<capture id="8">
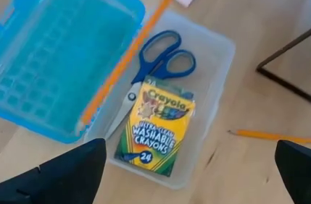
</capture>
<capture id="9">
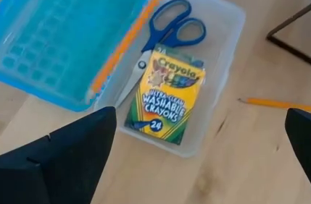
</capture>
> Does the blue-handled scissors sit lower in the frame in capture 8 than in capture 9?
yes
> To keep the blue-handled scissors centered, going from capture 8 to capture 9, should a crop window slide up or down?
up
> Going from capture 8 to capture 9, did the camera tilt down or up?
down
